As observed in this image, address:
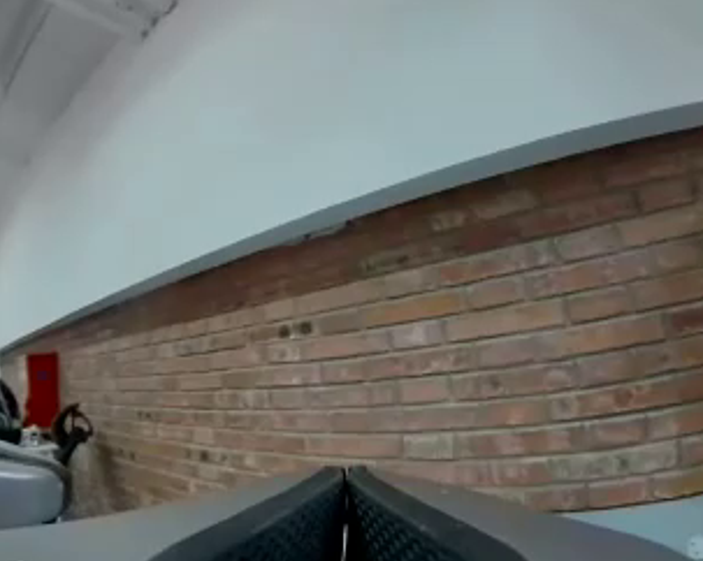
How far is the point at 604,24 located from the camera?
18.68 inches

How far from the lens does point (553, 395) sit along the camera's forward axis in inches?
22.60

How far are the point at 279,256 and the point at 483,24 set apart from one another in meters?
0.722

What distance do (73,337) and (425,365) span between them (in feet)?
6.389

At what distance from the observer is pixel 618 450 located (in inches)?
19.69

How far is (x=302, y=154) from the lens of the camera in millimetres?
766

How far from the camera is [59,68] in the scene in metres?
1.770

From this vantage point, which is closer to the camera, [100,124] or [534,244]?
[534,244]

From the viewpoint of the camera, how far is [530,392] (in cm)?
59.5

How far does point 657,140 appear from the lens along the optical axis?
0.524 m

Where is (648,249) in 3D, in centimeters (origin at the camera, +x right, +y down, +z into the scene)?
(53.2, -5.9, 52.3)

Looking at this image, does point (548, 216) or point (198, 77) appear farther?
point (198, 77)

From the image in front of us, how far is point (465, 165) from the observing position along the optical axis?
1.941ft

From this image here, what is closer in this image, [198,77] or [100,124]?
[198,77]

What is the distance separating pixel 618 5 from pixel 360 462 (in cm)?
107.0

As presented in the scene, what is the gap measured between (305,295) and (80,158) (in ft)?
5.624

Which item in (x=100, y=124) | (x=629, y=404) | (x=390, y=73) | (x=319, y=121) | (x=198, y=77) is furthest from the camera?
(x=100, y=124)

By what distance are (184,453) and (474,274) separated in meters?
1.062

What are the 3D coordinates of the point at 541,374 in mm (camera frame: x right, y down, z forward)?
(350, 171, 590)

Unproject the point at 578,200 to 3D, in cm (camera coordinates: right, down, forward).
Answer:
(42.9, -15.3, 59.3)

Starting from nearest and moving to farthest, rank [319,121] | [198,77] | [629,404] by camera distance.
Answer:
[629,404], [319,121], [198,77]

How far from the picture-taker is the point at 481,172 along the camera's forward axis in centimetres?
62.0

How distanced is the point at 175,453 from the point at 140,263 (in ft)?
2.174
